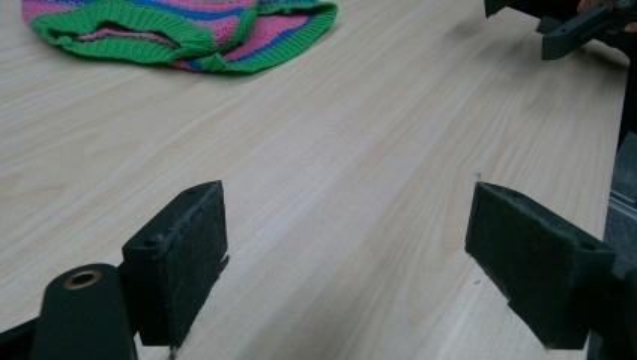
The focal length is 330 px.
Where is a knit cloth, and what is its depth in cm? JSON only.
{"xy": [197, 35], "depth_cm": 22.4}
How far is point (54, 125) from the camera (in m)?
0.183
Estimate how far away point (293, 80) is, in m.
0.237
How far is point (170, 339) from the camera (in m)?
0.068
